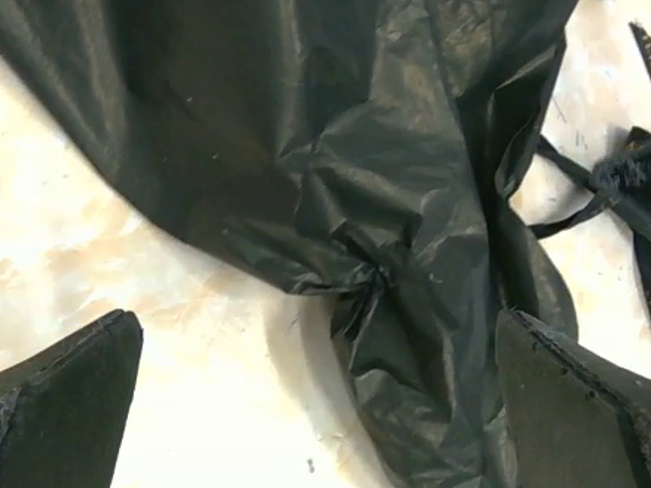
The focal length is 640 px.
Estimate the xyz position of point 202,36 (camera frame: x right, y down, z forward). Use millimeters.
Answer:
(-42, -71, 216)

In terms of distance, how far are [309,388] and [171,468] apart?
0.227 ft

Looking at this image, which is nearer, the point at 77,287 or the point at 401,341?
the point at 77,287

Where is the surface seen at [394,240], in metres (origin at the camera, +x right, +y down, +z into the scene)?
(0.028, -0.002, 0.260)

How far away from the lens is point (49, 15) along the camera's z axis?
222mm

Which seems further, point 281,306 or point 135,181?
point 281,306

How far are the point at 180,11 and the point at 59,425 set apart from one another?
154mm

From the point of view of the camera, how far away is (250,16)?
0.687 feet

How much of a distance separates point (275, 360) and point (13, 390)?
0.615 feet

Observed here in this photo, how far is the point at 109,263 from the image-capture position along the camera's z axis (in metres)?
0.244

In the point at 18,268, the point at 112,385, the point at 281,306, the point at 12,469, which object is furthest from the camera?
the point at 281,306

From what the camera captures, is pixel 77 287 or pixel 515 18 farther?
pixel 515 18

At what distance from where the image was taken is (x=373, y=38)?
0.241 meters

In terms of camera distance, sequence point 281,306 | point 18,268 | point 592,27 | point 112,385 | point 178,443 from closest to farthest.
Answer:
point 112,385, point 18,268, point 178,443, point 281,306, point 592,27

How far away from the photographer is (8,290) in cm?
22.4

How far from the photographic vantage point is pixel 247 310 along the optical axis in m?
0.273

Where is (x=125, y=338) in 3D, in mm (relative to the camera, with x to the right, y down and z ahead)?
(-44, 21, 140)

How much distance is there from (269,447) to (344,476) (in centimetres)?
4.2

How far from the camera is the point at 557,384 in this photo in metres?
0.111

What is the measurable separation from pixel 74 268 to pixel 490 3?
0.203 m

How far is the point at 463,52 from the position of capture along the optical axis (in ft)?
0.920

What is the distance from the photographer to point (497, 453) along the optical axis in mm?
287

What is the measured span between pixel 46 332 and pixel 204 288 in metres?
0.064
